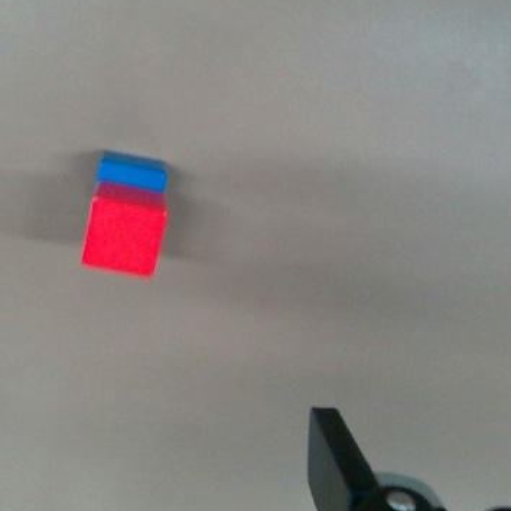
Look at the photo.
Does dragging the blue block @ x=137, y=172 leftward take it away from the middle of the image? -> yes
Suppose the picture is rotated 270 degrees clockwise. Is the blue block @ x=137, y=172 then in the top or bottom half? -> bottom
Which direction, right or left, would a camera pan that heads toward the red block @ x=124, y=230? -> left
